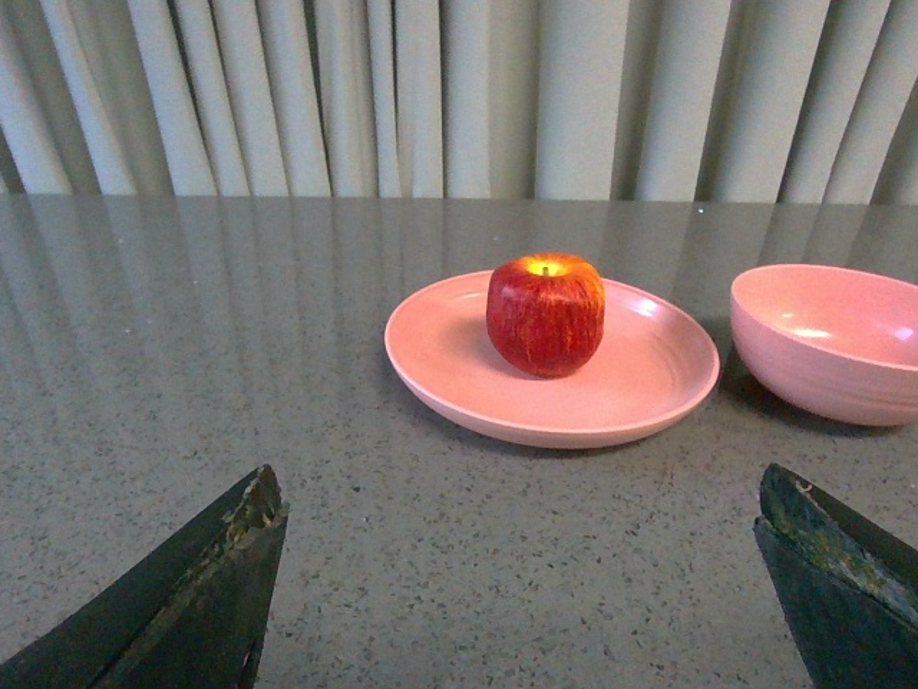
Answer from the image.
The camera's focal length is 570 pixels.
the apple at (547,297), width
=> 6.5 centimetres
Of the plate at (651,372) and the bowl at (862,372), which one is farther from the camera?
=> the plate
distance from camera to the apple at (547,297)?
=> 30.8 centimetres
